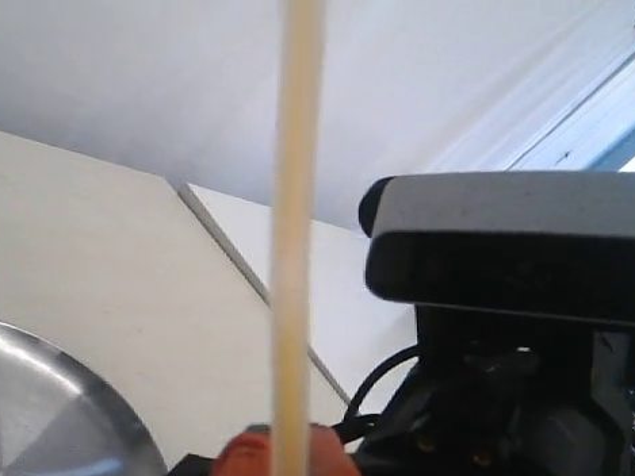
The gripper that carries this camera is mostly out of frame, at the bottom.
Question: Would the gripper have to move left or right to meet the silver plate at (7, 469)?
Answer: left

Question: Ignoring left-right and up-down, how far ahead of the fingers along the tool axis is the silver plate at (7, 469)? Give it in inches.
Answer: 10.7 in

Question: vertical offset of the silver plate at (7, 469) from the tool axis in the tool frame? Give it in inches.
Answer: down: 7.5 in

